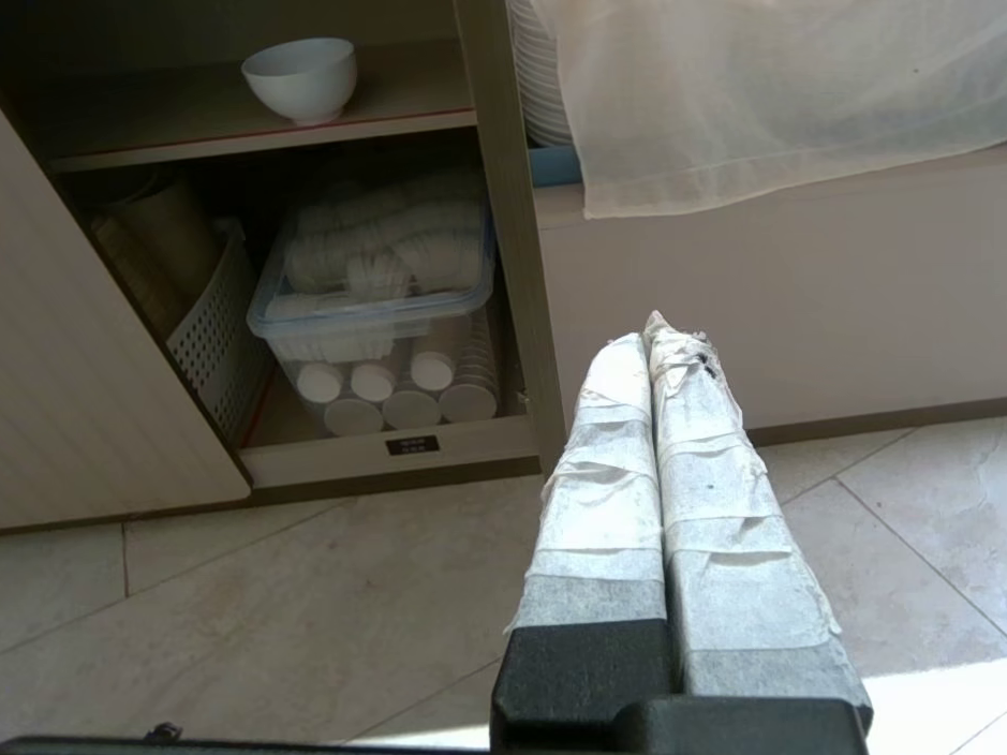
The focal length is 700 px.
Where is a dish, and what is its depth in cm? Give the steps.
Location: (300, 78)
Endpoints: (252, 91), (357, 74)
Span in the image = sqrt((357 - 252)^2 + (91 - 74)^2) = 106 px
Actual span: about 10.6 cm
Distance = focal length * actual span / span in the image = 700 * 10.6 / 106 = 70.0 cm
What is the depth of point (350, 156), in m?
1.14
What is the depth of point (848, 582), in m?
0.87
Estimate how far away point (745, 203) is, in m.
0.77
